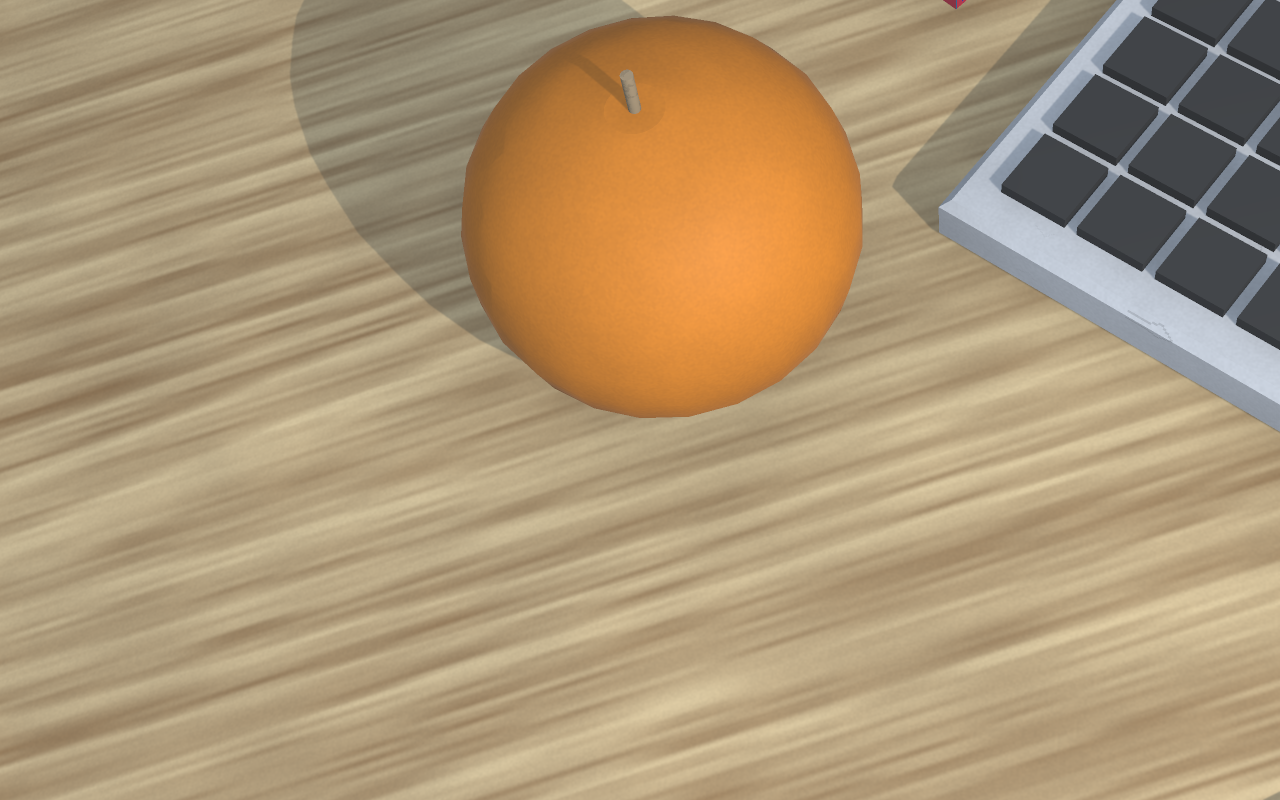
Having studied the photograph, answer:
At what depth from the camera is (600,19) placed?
47.3 cm

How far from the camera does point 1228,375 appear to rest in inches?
15.39

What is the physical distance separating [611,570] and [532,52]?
139 millimetres

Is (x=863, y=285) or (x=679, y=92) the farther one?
(x=863, y=285)

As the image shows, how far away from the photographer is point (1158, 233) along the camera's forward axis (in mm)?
403

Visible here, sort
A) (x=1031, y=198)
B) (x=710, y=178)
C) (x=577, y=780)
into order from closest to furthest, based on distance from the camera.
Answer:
(x=710, y=178)
(x=577, y=780)
(x=1031, y=198)

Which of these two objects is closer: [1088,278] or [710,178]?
[710,178]

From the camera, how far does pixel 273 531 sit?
41.9cm

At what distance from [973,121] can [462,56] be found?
0.125m

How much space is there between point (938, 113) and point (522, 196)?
12.2cm

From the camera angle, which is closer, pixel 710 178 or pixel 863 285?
pixel 710 178

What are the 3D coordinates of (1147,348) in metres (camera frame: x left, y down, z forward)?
(-0.106, -0.011, 0.405)

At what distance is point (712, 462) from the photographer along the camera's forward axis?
41.2 cm

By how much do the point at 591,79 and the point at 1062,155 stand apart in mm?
109

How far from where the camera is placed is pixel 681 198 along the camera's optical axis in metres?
0.358

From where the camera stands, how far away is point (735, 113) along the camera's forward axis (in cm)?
36.4

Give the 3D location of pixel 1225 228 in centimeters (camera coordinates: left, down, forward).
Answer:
(-12.2, -3.6, 40.4)

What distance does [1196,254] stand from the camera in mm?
399

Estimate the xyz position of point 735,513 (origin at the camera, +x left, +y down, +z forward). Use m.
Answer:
(-0.020, 0.024, 0.405)

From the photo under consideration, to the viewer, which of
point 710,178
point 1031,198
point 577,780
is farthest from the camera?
point 1031,198

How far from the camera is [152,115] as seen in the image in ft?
1.572

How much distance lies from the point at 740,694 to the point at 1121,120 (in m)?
0.148
